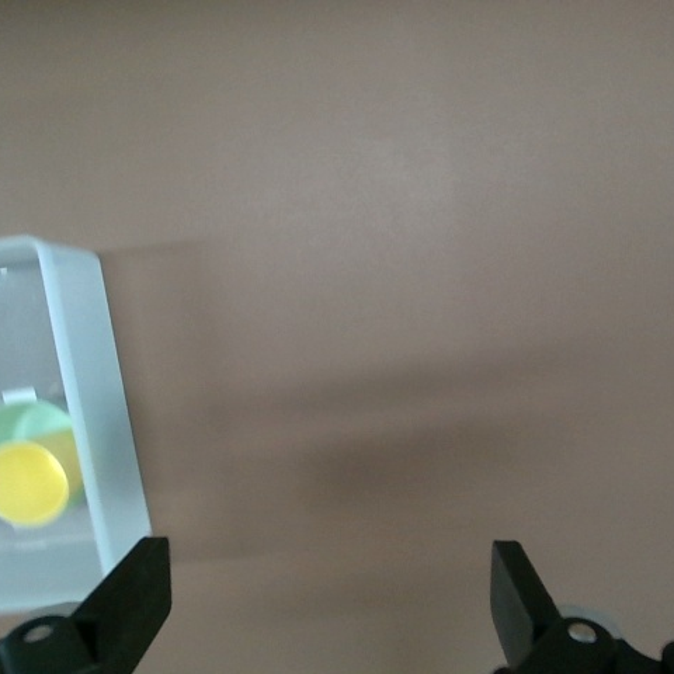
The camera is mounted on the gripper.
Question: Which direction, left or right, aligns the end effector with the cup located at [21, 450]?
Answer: left

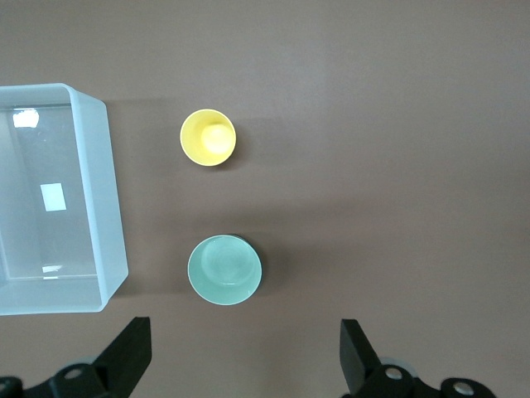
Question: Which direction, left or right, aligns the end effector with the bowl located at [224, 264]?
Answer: left

